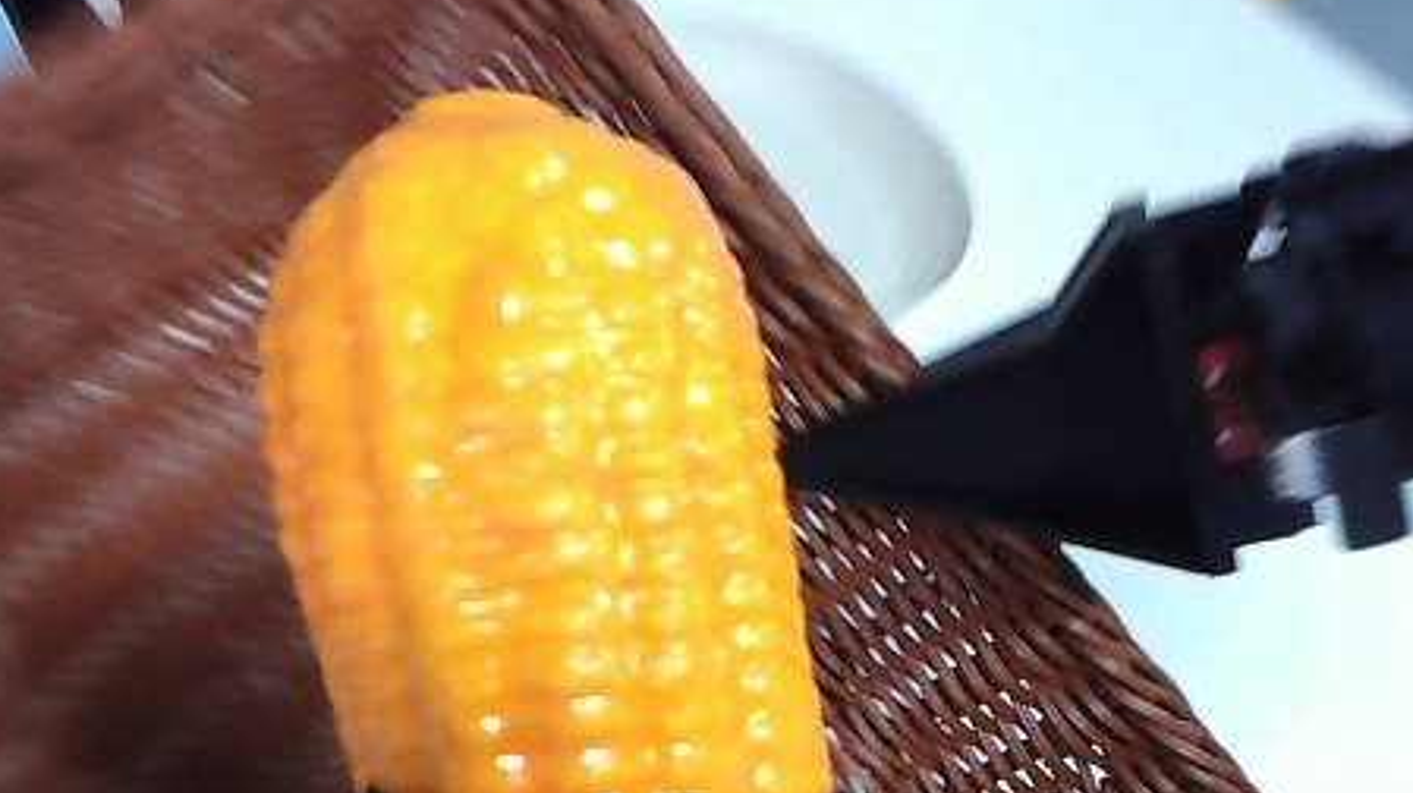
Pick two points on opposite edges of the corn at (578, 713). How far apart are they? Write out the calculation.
Physical size ≈ 4.3 cm
Edges: (345, 750), (815, 676)
Size in pixels = √((815 - 345)² + (750 - 676)²) = 476 px
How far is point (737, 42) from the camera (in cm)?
67.2
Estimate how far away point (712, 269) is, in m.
0.13
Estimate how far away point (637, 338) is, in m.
0.12
